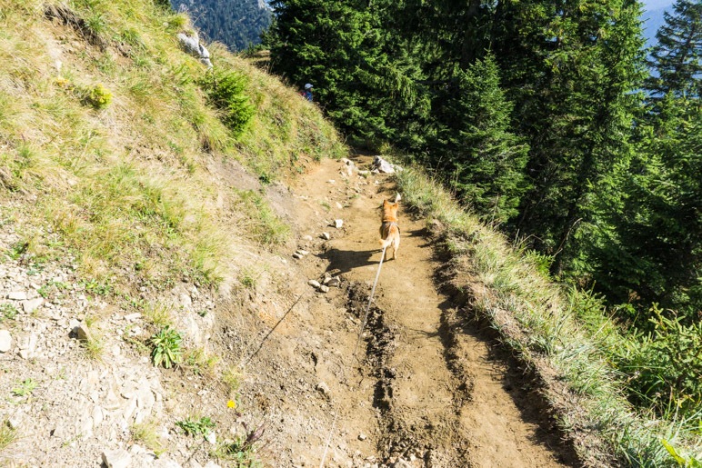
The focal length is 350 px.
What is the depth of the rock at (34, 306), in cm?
315.4
